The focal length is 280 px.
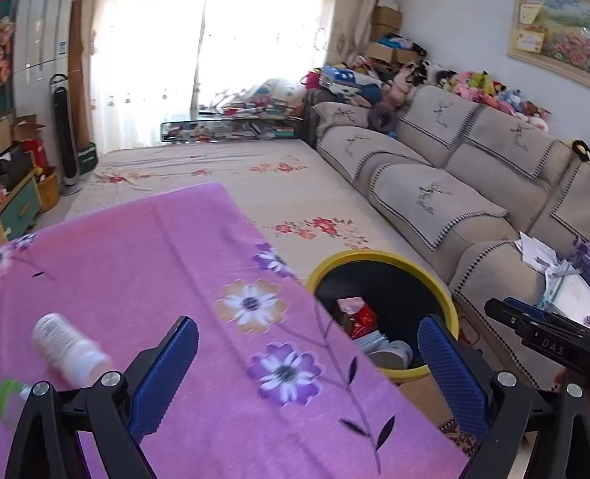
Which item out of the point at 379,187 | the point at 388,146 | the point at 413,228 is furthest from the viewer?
the point at 388,146

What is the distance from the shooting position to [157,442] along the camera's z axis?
0.498 ft

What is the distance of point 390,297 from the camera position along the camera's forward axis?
48.0 centimetres

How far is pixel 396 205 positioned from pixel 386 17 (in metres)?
2.226

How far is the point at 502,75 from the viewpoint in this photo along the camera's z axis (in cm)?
132.7

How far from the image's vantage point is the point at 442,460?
156 mm

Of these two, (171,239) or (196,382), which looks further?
(171,239)

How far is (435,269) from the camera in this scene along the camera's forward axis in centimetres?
115.9

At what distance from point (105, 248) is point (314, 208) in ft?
4.122

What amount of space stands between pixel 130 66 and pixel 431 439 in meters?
2.896

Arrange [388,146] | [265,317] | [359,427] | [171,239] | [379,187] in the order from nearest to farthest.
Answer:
[359,427] < [265,317] < [171,239] < [379,187] < [388,146]

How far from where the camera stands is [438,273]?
114.4 centimetres

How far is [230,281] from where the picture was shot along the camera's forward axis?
29.9 cm

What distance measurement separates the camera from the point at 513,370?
0.714m

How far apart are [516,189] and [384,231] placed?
82.5cm

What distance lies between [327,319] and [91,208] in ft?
5.060

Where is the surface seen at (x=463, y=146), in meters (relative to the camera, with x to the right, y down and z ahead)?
(1.094, -0.616, 1.529)

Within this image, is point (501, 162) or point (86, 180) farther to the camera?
point (86, 180)

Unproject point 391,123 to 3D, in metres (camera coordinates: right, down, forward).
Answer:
(0.772, -0.945, 2.053)

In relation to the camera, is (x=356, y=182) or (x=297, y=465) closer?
(x=297, y=465)

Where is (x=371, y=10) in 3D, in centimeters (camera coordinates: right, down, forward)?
(75.7, -235.8, 210.1)

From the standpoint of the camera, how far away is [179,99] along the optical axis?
7.379ft

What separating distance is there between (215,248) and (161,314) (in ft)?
0.361
